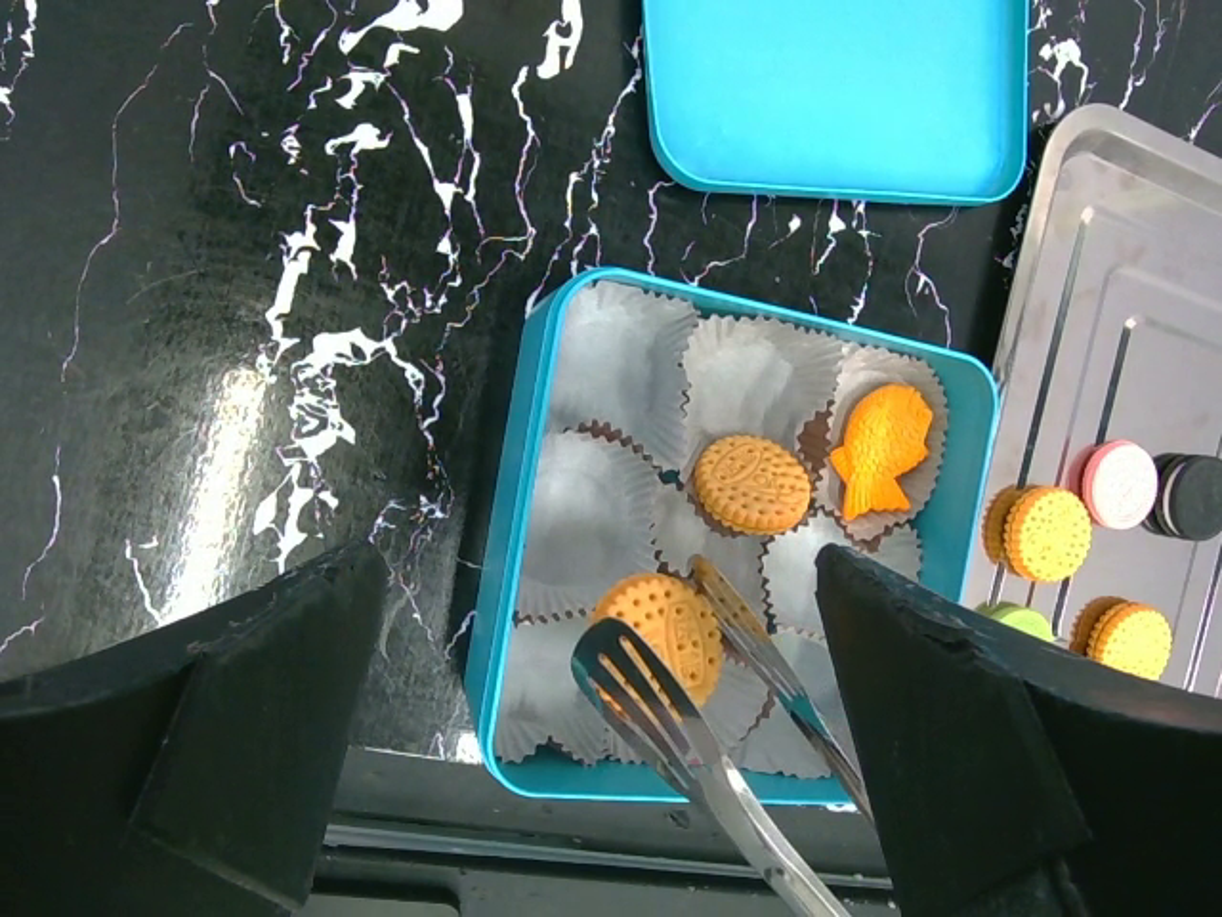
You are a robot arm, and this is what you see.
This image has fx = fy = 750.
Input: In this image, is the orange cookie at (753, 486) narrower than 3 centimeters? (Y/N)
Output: N
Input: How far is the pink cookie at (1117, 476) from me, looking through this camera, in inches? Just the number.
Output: 14.9
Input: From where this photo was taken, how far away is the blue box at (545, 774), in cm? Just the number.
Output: 26.9
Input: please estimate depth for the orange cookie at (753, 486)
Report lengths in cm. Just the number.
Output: 29.7
